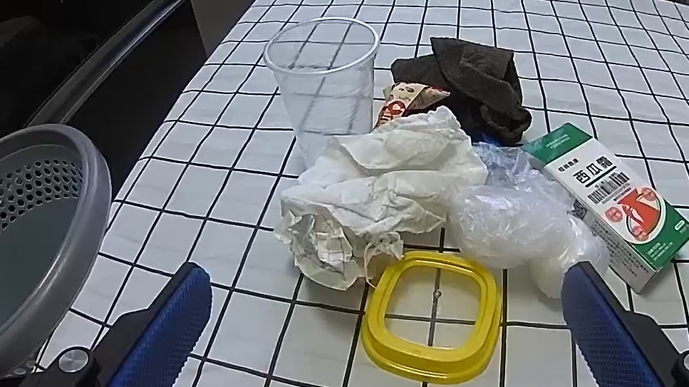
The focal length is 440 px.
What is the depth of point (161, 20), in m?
0.766
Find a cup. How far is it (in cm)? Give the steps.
Location: (311, 86)
Edges: (284, 101), (373, 65)
Size in the image = sqrt((373 - 284)^2 + (101 - 65)^2) = 96 px
Actual size: about 5.8 cm
Distance from the camera = focal length * actual size / size in the image = 440 * 5.8 / 96 = 26.6 cm
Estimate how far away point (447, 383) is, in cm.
19.3
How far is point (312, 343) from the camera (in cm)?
21.5
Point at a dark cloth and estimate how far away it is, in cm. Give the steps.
Location: (481, 77)
Edges: (433, 52), (530, 122)
Size in the image = sqrt((530 - 433)^2 + (122 - 52)^2) = 120 px
Actual size: about 8.6 cm
Distance from the camera = focal length * actual size / size in the image = 440 * 8.6 / 120 = 31.5 cm
